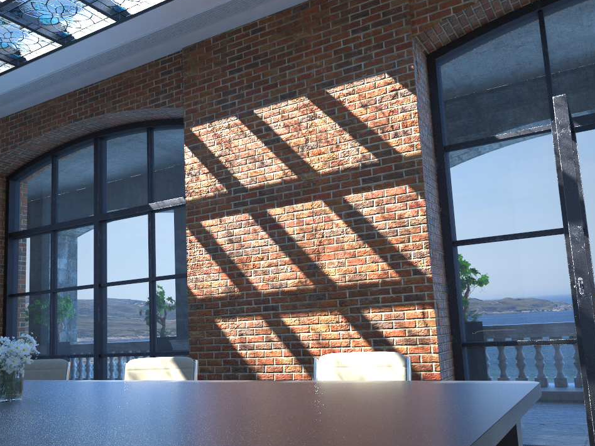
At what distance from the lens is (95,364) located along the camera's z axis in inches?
257

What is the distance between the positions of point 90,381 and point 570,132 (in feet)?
11.0

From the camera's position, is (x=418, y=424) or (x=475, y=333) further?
(x=475, y=333)

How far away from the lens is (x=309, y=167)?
4905 millimetres

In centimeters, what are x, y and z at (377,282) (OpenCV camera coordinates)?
(64, 48, 444)

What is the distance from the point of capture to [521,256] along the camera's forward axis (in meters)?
4.37

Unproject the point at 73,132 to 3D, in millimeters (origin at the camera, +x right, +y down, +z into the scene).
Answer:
(-2782, -1124, 6980)

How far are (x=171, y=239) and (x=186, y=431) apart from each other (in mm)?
4907

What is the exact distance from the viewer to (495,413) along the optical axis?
5.01 feet

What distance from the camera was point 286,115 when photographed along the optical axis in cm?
510

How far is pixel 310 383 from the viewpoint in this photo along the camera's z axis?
2576mm

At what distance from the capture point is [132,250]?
6541 mm

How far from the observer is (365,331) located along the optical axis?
4434 mm

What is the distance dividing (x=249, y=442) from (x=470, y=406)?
0.74m

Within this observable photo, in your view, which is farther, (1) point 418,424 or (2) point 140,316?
(2) point 140,316

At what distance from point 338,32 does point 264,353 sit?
2.90 m

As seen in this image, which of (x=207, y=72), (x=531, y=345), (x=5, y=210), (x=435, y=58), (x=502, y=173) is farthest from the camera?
(x=5, y=210)

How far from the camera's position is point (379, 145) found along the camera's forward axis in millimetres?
4596

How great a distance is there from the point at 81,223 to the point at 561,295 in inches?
216

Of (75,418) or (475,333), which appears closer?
(75,418)

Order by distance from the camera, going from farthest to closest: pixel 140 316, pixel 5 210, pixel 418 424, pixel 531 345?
pixel 5 210 > pixel 140 316 > pixel 531 345 > pixel 418 424

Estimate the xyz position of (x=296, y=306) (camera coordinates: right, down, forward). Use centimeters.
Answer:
(-1, 72, 478)

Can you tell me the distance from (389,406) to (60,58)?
18.3 ft
